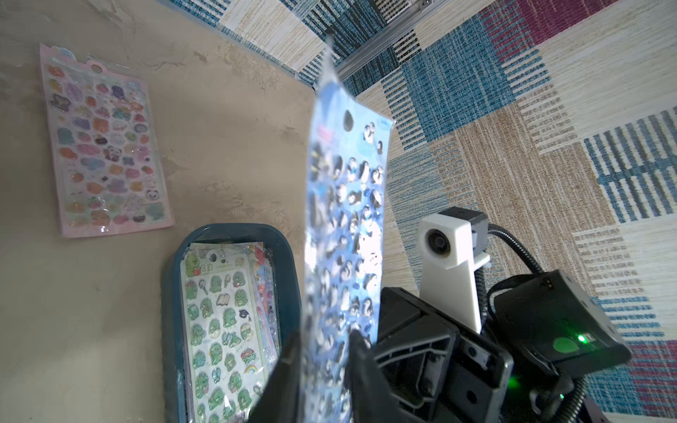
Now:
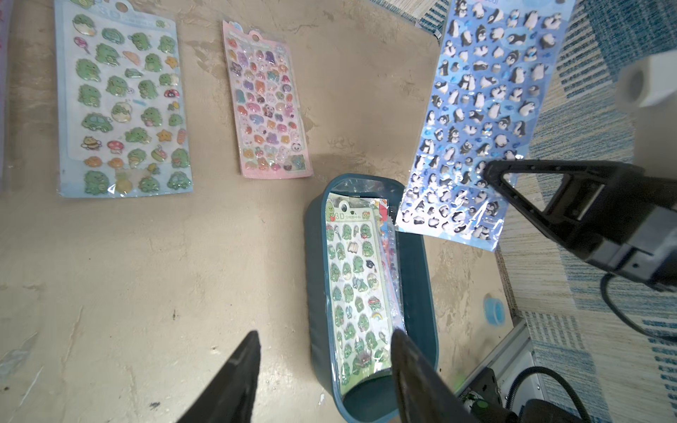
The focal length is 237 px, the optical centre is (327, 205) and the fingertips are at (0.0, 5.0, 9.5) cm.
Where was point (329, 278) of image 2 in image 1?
[186, 345]
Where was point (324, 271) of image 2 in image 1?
[180, 338]
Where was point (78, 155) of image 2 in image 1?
out of view
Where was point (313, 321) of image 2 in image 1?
[168, 400]
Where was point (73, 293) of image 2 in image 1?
out of view
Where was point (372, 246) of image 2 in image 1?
[247, 294]
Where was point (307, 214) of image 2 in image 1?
[165, 271]
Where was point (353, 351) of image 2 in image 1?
[221, 419]
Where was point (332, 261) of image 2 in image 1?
[194, 322]
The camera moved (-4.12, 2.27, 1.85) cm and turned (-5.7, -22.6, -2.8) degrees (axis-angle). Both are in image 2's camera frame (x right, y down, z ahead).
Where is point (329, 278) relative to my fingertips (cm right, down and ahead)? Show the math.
Match in image 1: (186, 345)
Lens distortion: small
Without the rotation = (186, 345) rotated by (5.7, 22.6, 2.8) degrees = (292, 295)
Shift in x = 292 - 329 = -37 px
Pixels from centre = 292 - 327 = -35 px
Depth = (focal length × move right - pixels from centre × move ahead) / shift = (237 × (-4.12) - (-35) × 1.85) / (-37) = (-976.44 - (-64.75)) / (-37) = -911.69 / (-37) = 24.6 cm
Right of the camera ≈ 0.2 cm
Down from the camera ≈ 7.2 cm
From the fingertips = (right, down, depth) - fingertips = (0.2, 7.2, 24.6) - (0.0, 5.0, 9.5) = (0.2, 2.2, 15.1) cm
Between the fingers? no
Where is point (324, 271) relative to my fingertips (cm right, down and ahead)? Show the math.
Match in image 1: (180, 338)
Lens distortion: small
Without the rotation = (180, 338) rotated by (5.7, 22.6, 2.8) degrees = (288, 289)
Shift in x = 288 - 324 = -36 px
Pixels from centre = 288 - 327 = -39 px
Depth = (focal length × move right - pixels from centre × move ahead) / shift = (237 × (-4.12) - (-39) × 1.85) / (-36) = (-976.44 - (-72.15)) / (-36) = -904.29 / (-36) = 25.1 cm
Right of the camera ≈ -0.3 cm
Down from the camera ≈ 6.6 cm
From the fingertips = (right, down, depth) - fingertips = (-0.3, 6.6, 25.1) - (0.0, 5.0, 9.5) = (-0.3, 1.6, 15.6) cm
Between the fingers? no
